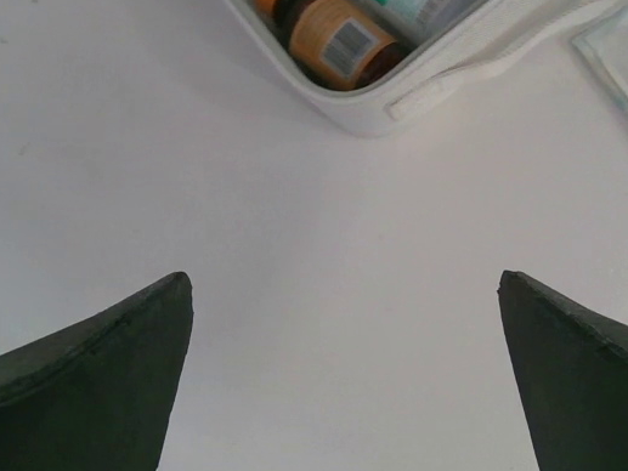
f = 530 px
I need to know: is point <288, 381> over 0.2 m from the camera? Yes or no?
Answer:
yes
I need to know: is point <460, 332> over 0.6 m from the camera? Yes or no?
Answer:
no
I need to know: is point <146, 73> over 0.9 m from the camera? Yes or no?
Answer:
no
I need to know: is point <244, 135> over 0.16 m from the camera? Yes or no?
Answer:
yes
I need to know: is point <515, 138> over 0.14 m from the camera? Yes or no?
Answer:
yes
